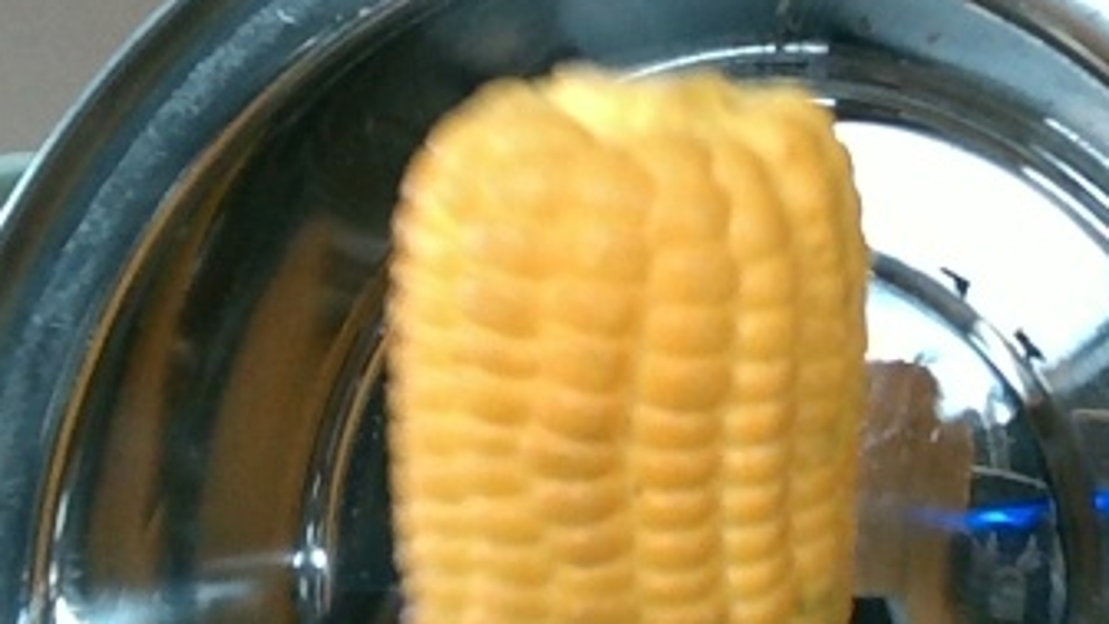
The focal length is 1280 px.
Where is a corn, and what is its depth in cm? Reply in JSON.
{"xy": [628, 259], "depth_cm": 12.9}
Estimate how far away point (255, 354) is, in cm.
23.8
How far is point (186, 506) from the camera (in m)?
0.23
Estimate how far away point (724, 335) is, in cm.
13.1
